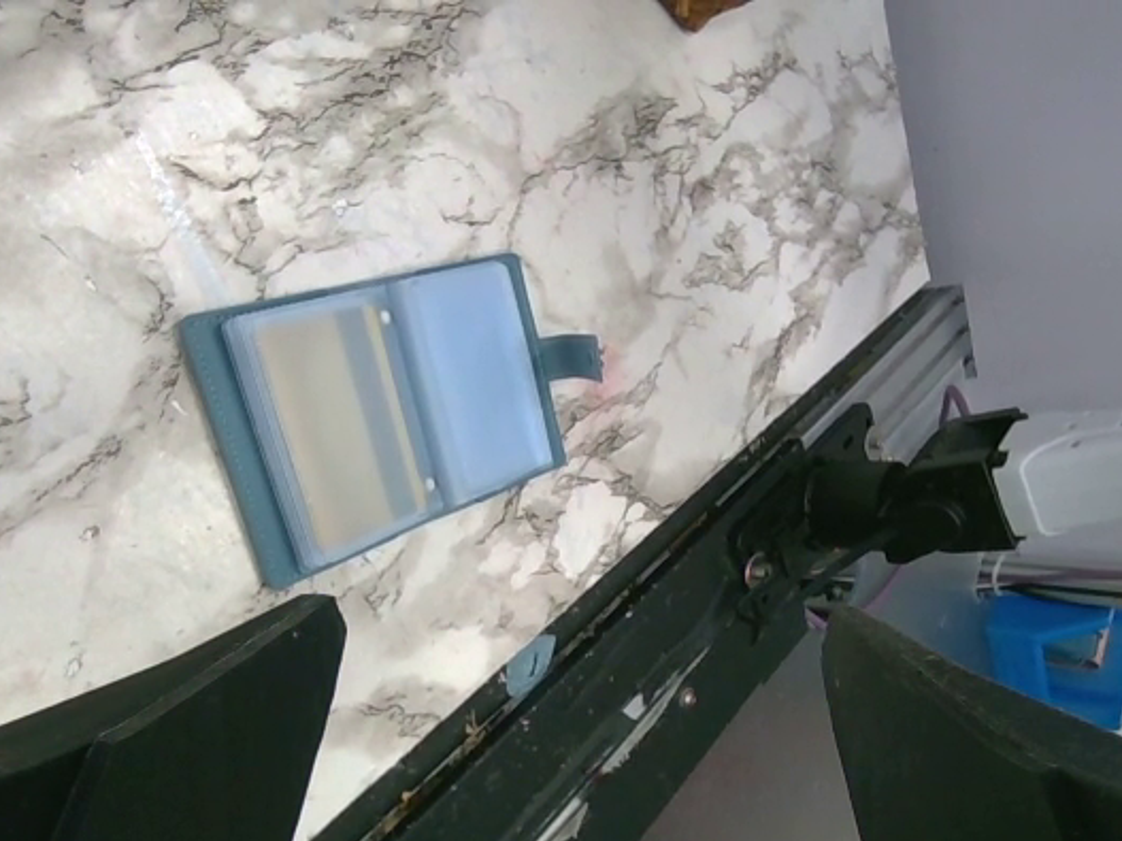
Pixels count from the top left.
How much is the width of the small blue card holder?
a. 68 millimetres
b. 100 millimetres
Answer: b
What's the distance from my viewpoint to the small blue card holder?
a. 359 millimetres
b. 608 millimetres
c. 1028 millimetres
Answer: a
